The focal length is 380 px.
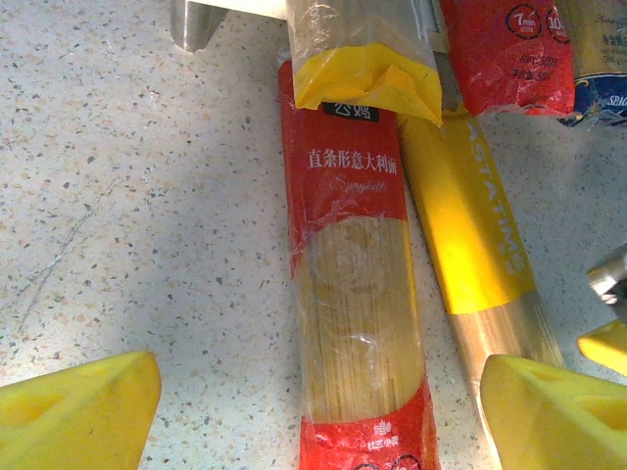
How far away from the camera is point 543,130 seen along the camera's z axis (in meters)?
0.352

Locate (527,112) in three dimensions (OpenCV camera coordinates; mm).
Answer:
(132, -76, 233)

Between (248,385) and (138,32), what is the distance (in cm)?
22.1

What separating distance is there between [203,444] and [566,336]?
0.937 ft

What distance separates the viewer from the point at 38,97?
0.205 meters

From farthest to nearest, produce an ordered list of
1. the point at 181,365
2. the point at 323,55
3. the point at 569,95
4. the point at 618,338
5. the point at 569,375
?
the point at 618,338
the point at 569,95
the point at 181,365
the point at 323,55
the point at 569,375

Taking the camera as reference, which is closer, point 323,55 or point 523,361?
point 523,361

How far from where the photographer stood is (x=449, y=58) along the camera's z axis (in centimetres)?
22.3

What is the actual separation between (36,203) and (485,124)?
1.076 feet

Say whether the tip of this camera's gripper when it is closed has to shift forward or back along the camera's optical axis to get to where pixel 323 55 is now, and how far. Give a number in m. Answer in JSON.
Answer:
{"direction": "forward", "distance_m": 0.072}

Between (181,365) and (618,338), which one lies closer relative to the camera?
(181,365)

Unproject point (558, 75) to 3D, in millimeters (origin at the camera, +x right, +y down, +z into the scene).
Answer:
(140, -91, 216)

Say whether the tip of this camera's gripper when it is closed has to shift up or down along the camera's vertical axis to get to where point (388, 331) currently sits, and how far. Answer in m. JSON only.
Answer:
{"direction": "down", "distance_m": 0.021}

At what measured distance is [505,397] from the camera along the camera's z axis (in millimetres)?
82

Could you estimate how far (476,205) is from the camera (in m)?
0.257

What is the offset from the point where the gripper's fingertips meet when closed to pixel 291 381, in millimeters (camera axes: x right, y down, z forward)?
(-14, 51, 127)

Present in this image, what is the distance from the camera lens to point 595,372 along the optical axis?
1.013 ft

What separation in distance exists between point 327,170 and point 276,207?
41 mm

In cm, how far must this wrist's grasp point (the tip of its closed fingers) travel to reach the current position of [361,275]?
12.9

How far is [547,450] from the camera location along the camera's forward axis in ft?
0.222

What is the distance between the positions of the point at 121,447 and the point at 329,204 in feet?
0.534

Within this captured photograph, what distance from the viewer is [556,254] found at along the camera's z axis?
0.323 meters

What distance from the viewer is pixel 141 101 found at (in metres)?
0.224

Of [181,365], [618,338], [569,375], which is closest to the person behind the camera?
[569,375]

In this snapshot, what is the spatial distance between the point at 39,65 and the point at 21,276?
0.117 meters

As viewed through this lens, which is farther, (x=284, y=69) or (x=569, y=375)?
(x=284, y=69)

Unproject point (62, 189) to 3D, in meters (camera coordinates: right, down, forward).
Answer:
(-0.133, -0.024, 0.199)
